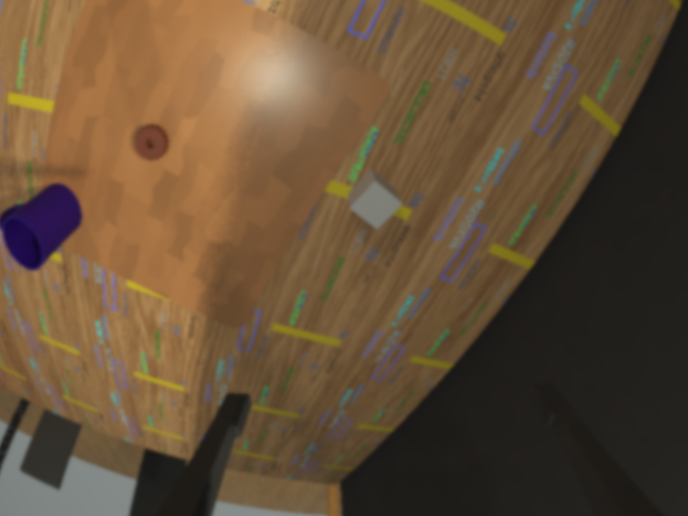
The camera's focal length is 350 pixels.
(1) Depth order question: does the mug at (46, 221) come after pixel (672, 511) going away from the camera? True or false?
Solution: true
(2) Please report the distance between the lens and the block at (374, 199). I need it in centimeters.
Solution: 34 cm
(3) Which is further into the scene, pixel (375, 422) or the gear at (157, 138)?
Solution: pixel (375, 422)
(4) If I'm looking through this camera, how far away is pixel (51, 293), in centimeters?
Solution: 43 cm
(5) Guess how far pixel (660, 66) is from the lens. I need it in centimeters.
Solution: 27 cm
(6) How much more distant from the viewpoint is pixel (354, 358) than pixel (337, 57), in centimeters?
Solution: 23 cm
